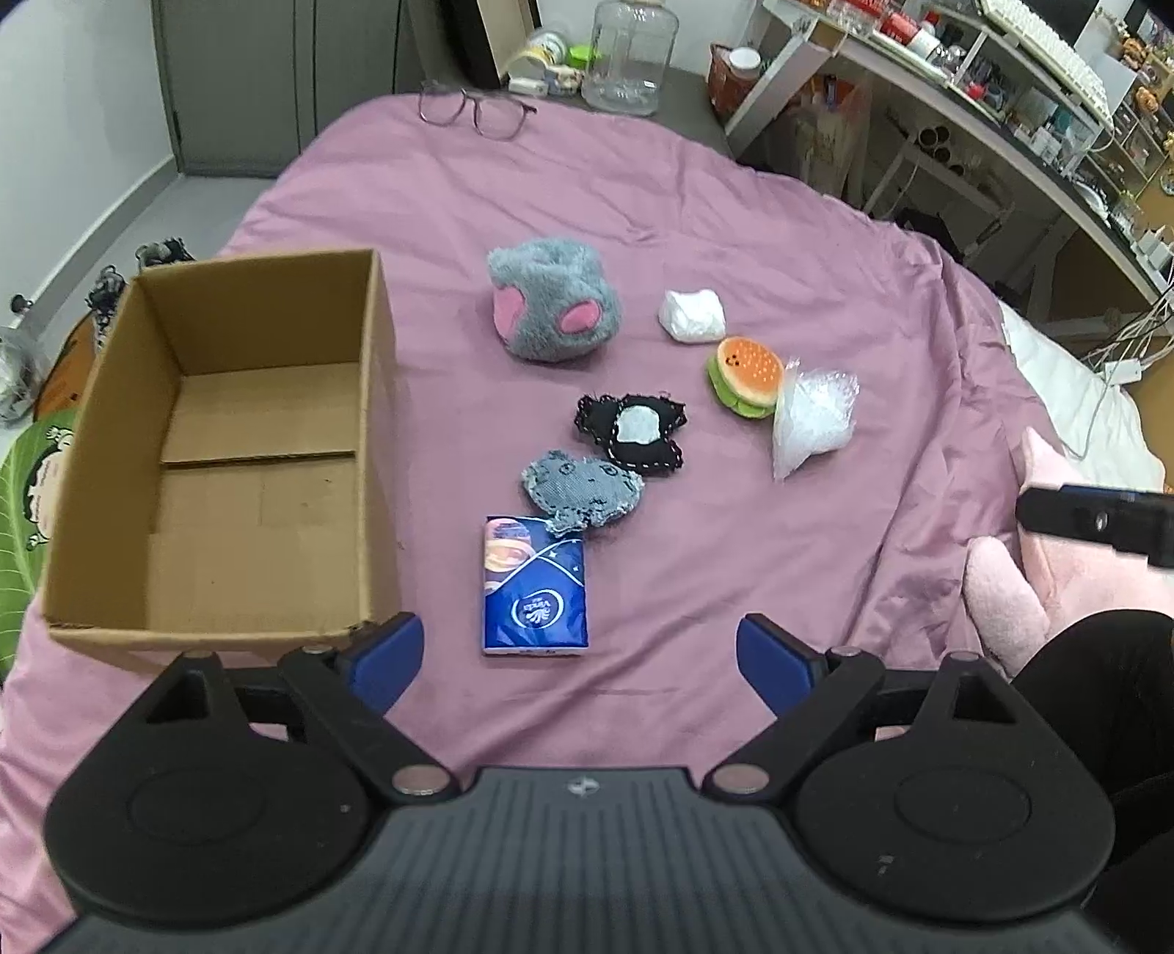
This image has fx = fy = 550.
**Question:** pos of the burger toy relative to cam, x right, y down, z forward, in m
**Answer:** [0.108, -0.075, 0.343]

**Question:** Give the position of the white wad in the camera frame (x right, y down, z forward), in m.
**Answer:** [0.080, -0.126, 0.375]

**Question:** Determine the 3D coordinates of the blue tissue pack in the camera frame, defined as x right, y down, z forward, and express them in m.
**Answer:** [-0.023, 0.049, 0.267]

